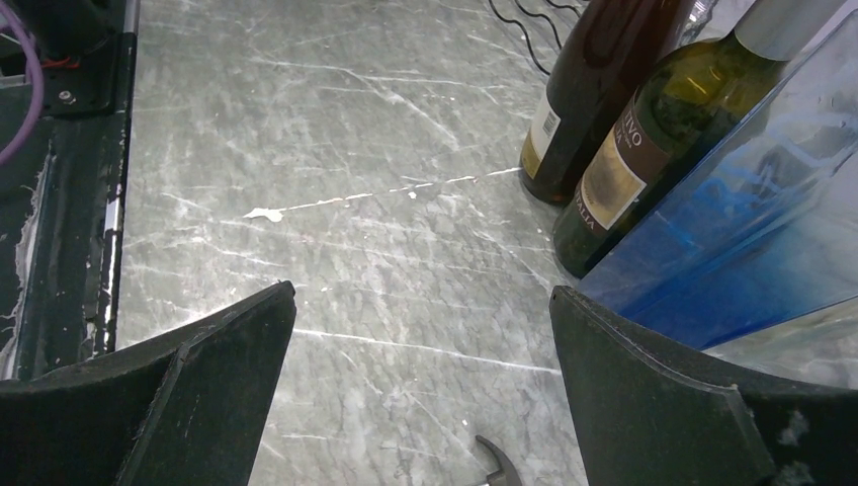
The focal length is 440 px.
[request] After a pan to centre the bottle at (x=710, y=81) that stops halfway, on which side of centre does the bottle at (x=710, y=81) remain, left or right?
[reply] Right
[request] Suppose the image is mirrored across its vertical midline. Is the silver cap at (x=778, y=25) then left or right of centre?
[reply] Left
